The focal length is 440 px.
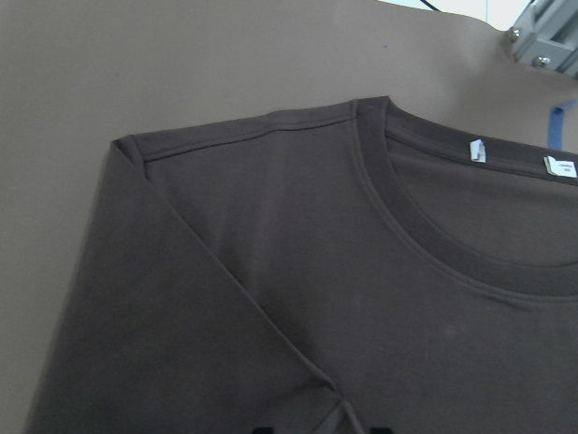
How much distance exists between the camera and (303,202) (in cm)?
24.5

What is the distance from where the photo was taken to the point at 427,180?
0.261 metres

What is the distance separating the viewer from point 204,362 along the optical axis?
206 mm

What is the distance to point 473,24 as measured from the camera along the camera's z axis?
0.314 meters

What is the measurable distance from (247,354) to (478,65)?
0.805 ft

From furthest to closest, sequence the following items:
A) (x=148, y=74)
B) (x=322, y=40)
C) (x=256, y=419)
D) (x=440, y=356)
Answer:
(x=322, y=40) → (x=148, y=74) → (x=440, y=356) → (x=256, y=419)

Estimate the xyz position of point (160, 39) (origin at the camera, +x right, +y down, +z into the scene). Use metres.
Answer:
(-0.081, -0.112, 0.275)

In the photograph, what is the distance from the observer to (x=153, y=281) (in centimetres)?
21.8

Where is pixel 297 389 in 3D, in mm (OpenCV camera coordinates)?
(4, 81, 205)

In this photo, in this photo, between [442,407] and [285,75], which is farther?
[285,75]

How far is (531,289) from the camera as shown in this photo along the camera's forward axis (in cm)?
24.1

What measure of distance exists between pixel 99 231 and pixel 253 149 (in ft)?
0.311

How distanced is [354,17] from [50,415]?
0.966ft

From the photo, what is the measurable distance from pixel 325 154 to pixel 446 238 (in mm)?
84

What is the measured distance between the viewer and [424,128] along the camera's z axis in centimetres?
27.5

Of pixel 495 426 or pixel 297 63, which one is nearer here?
pixel 495 426

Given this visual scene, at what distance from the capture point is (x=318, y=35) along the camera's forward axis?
29.3 cm

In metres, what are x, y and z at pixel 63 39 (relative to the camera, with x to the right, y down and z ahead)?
(-0.138, -0.108, 0.266)

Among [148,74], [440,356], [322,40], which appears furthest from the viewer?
[322,40]

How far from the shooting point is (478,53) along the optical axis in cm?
30.4

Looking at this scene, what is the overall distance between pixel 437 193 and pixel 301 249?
90mm

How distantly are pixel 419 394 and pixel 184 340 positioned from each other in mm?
117
